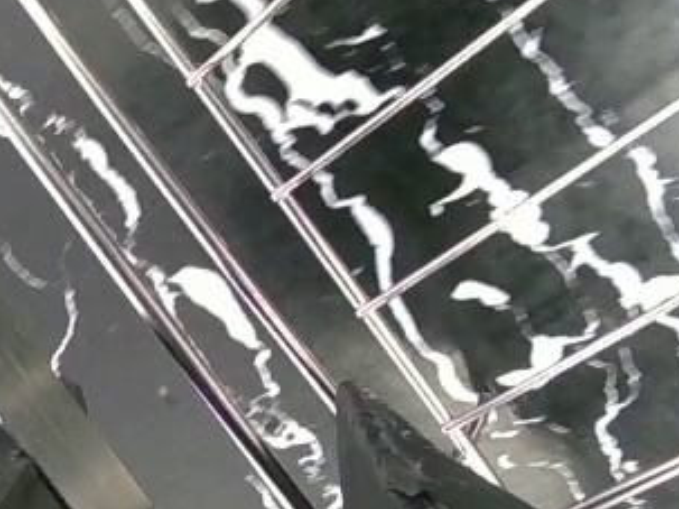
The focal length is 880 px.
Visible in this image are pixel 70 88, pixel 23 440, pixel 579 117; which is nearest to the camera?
pixel 23 440

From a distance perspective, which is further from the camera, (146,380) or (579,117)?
(146,380)

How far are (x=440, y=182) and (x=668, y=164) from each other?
46mm

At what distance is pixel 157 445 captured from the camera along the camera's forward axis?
0.760ft

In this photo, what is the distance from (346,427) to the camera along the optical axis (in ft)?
0.472

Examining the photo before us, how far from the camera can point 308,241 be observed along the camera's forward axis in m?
0.209

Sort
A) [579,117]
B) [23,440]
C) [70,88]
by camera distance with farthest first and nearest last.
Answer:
[70,88], [579,117], [23,440]

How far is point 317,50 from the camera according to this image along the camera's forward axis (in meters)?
0.198

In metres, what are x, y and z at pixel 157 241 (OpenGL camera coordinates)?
(-0.046, 0.003, -0.217)

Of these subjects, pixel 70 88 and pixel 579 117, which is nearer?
pixel 579 117

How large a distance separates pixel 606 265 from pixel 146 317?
0.364 ft

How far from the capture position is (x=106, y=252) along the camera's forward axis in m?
0.221

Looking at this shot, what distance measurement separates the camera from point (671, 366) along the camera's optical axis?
0.198 meters

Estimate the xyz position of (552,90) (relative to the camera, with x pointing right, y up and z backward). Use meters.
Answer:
(0.044, 0.034, -0.190)

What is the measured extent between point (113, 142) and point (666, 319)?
0.134 metres

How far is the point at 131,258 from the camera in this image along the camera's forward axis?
0.220m

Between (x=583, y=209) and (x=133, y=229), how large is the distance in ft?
0.350

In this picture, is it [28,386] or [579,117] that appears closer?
[28,386]

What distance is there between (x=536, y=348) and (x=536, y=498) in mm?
38

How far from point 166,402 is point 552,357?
98 millimetres

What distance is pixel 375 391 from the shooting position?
21.4cm

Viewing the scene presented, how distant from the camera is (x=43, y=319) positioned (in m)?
0.230

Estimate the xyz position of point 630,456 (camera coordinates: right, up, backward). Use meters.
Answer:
(0.065, -0.046, -0.204)
